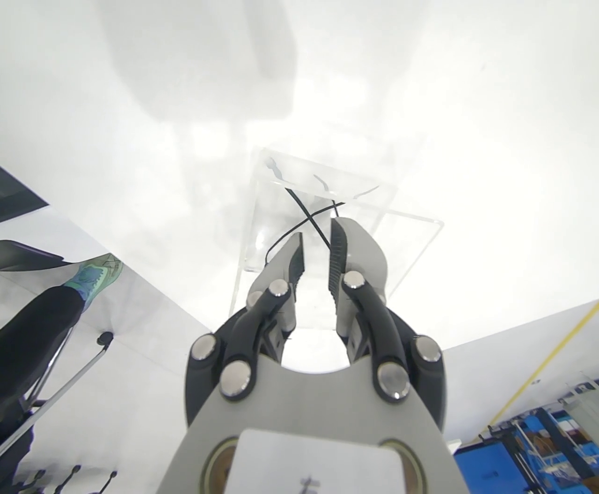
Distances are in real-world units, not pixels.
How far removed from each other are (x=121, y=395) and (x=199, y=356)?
222.0cm

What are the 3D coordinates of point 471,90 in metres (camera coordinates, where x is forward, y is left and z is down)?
(0.112, -0.083, -0.076)

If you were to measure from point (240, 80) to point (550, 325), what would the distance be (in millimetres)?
2934

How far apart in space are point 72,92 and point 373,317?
0.156 m

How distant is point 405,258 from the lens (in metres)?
0.178

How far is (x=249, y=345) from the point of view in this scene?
0.066 m

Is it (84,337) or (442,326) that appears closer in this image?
(442,326)

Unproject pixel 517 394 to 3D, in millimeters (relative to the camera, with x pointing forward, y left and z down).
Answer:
(2975, -2860, 2340)

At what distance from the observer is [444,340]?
0.895ft

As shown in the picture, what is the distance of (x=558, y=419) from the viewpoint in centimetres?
329.7

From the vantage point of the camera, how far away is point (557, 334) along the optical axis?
6.652ft

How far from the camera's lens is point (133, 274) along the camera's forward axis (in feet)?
3.095

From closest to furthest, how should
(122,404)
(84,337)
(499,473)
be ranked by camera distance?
(84,337)
(122,404)
(499,473)

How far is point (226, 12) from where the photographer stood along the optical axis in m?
0.084

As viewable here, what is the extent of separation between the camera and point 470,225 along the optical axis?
0.168 m

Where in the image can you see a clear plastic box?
(409, 240)

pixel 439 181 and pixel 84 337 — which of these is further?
pixel 84 337
